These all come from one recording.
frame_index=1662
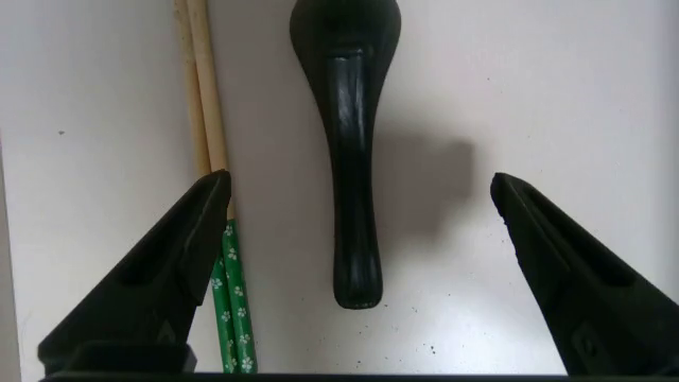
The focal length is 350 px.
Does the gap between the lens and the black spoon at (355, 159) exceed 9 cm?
Yep.

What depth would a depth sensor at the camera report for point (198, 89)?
Somewhere near 15.7 cm.

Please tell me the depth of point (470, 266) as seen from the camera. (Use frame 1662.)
Point (470, 266) sits about 16.0 cm away.

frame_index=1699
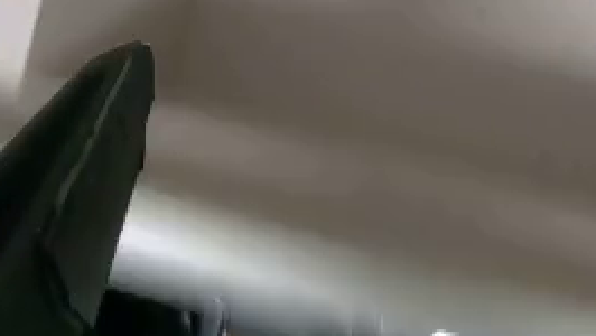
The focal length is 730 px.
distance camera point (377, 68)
It's about 36.3 cm away.

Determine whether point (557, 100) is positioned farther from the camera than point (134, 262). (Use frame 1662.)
Yep.

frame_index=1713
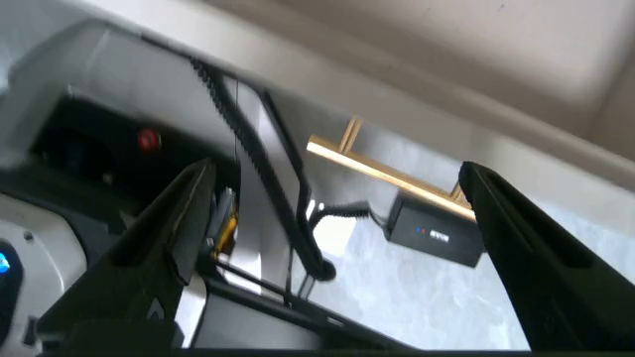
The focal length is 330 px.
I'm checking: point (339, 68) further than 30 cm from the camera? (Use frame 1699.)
Yep.

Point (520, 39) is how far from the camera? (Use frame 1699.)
Looks like 35.0 cm.

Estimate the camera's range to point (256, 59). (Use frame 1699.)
Close to 37.2 cm.

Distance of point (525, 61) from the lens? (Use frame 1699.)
Its depth is about 35.0 cm.

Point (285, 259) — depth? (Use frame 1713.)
52.1 cm.

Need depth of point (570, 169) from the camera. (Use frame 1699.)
It's about 35.2 cm away.

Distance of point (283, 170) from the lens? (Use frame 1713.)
49.0 cm.

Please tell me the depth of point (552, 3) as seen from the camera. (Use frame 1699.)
34.5 cm.

